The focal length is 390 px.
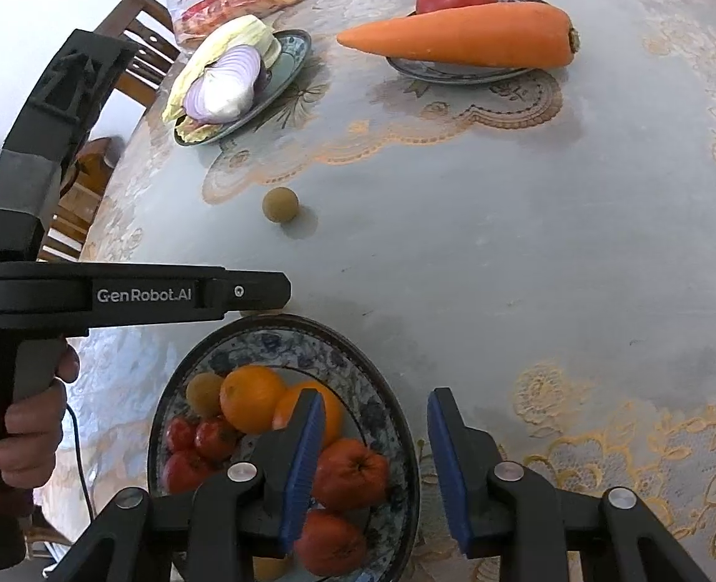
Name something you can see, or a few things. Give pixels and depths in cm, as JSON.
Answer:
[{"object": "blue-patterned fruit plate", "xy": [372, 400], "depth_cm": 16.9}, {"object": "carrot", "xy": [459, 35], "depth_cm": 19.3}]

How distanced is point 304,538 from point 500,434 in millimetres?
97

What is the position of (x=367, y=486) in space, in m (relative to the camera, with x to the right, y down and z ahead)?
(0.003, 0.076, 0.137)

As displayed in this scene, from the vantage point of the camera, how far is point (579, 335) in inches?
6.03

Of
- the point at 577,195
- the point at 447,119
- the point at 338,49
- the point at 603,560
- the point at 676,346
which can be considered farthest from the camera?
the point at 338,49

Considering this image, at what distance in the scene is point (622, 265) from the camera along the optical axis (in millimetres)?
155

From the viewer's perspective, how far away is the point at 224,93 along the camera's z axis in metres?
0.300

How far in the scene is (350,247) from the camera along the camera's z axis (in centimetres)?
22.5

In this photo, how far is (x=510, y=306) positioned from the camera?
0.567 ft

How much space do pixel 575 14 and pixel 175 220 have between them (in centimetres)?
40.8

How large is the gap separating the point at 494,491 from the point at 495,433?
88mm

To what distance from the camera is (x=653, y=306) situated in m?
0.141

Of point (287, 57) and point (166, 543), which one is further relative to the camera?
point (287, 57)

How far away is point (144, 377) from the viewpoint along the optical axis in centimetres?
26.5

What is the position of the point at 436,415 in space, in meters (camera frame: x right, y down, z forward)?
(0.023, 0.036, 0.106)

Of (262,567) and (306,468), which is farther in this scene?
(262,567)

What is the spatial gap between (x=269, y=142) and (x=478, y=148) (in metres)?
0.179

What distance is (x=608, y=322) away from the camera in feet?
0.489
